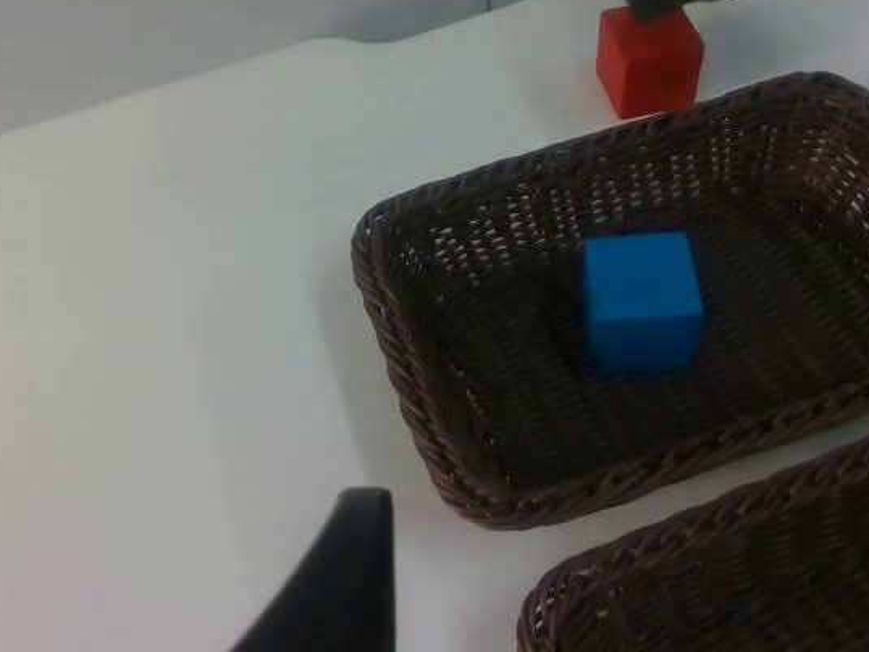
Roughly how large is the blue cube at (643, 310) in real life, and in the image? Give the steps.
Actual size: about 6.8 cm
Edge pixels: (638, 234), (648, 371)
Size in pixels = sqrt((648 - 638)^2 + (371 - 234)^2) = 137 px
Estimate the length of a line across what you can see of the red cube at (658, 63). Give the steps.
Actual size: about 6.4 cm
Edge pixels: (598, 63), (701, 63)
Size in pixels = 701 - 598 = 103 px
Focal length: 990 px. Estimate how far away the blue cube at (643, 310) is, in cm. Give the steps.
Distance = focal length * actual size / size in pixels = 990 * 6.8 / 137 = 49.1 cm
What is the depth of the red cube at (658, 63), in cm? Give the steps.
Distance = focal length * actual size / size in pixels = 990 * 6.4 / 103 = 61.5 cm
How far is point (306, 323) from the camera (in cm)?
55.4
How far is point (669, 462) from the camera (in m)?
0.414
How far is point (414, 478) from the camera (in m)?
0.492
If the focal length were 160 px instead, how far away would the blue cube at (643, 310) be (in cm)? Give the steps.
Distance = focal length * actual size / size in pixels = 160 * 6.8 / 137 = 7.9 cm
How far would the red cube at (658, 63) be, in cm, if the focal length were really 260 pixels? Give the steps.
Distance = focal length * actual size / size in pixels = 260 * 6.4 / 103 = 16.2 cm
